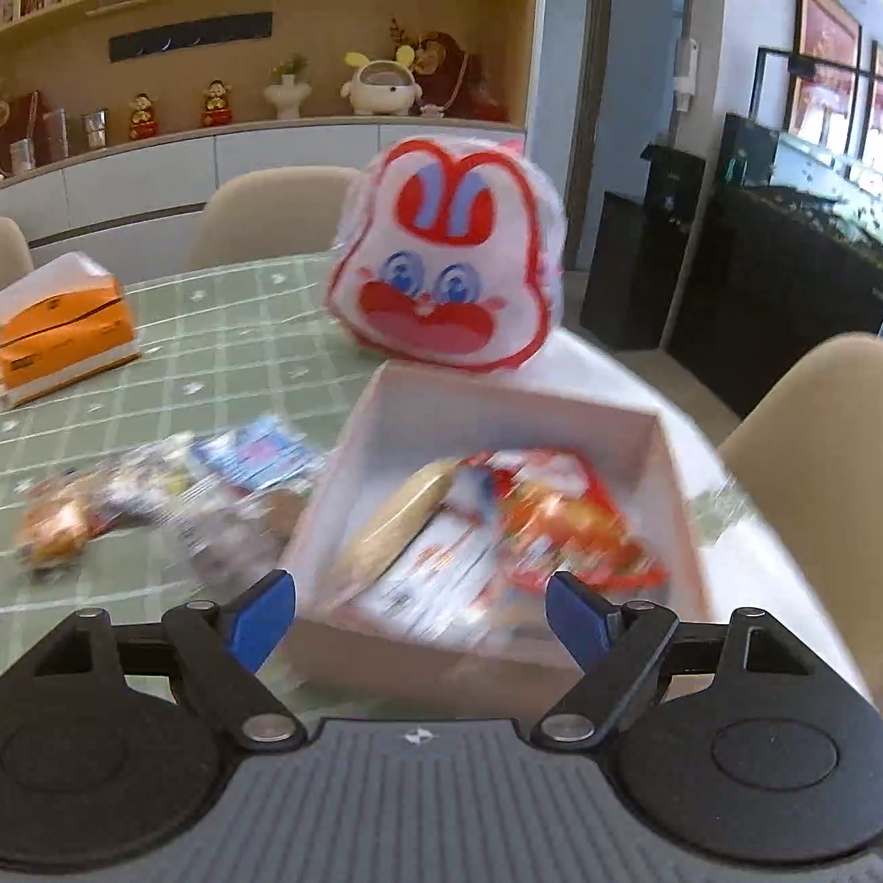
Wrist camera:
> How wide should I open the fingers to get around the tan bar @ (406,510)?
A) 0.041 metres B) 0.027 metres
B) 0.027 metres
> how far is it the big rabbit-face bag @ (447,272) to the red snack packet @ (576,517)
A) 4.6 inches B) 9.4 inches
B) 9.4 inches
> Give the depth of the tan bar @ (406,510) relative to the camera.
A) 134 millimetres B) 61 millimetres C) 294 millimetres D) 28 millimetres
C) 294 millimetres
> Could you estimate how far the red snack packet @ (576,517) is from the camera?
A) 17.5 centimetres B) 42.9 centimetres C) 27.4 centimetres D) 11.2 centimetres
C) 27.4 centimetres
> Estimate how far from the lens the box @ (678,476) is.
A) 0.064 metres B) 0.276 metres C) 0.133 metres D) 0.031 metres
B) 0.276 metres
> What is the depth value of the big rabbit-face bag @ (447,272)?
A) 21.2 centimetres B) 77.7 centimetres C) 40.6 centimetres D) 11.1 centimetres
C) 40.6 centimetres
